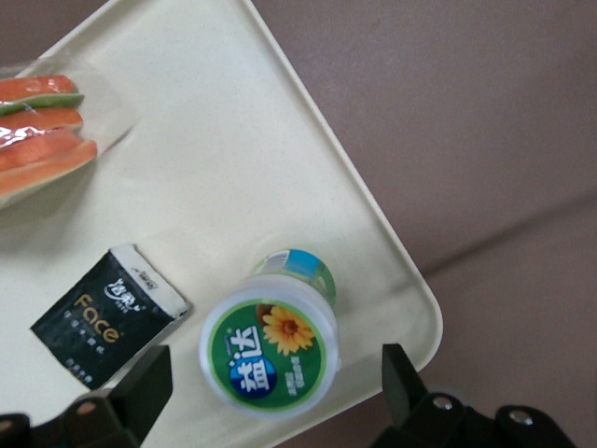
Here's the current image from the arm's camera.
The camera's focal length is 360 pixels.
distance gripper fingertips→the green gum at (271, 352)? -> 2.0 cm
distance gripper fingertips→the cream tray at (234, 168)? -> 10.7 cm
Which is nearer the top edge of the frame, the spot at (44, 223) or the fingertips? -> the spot at (44, 223)
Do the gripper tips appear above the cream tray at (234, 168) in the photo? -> no
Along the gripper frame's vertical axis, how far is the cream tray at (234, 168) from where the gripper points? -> up by 7.8 cm
